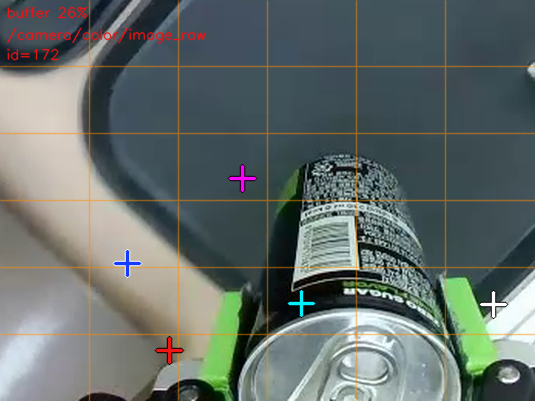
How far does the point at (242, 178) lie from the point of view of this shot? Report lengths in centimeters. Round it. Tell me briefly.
It's roughly 31cm from the lens.
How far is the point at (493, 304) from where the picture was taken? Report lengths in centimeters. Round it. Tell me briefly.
Approximately 32cm.
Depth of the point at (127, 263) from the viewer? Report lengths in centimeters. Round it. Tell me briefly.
The camera is 34cm from the point at (127, 263).
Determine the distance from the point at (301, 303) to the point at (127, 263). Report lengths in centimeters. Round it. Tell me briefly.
Straight line: 23cm.
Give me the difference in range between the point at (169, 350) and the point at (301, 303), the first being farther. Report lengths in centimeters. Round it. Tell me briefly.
I'd say 23cm.
